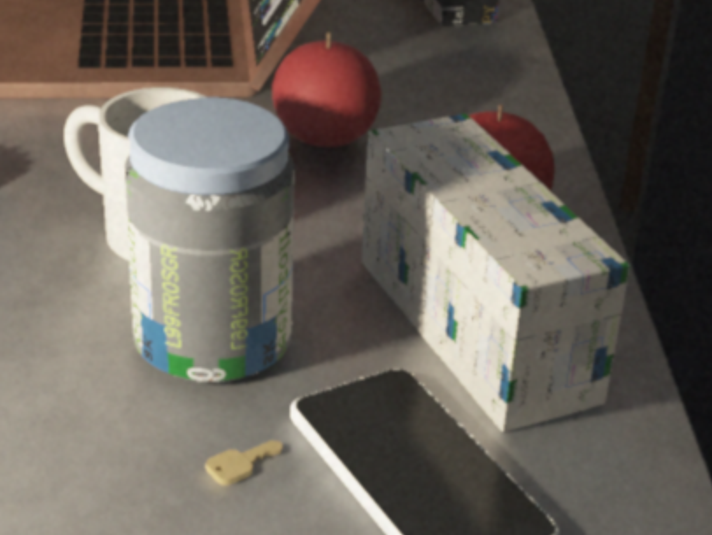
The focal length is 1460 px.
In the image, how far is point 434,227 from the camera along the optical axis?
2.578 ft

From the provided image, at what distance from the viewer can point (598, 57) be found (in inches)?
109.86

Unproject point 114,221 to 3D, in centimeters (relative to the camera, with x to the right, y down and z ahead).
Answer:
(-14.3, -2.7, 87.5)

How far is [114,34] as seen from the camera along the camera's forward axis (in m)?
1.117

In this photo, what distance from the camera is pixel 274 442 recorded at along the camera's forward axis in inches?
29.14

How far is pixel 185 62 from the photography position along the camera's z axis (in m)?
1.081

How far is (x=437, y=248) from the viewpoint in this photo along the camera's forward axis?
0.787 m

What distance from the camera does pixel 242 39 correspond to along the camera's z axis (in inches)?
44.13

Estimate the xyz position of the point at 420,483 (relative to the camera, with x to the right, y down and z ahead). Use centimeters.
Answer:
(3.1, 10.6, 71.1)

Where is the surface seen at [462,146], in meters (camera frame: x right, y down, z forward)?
(0.060, -0.068, 0.829)

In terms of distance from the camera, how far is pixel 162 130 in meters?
0.743

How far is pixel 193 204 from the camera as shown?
28.34 inches
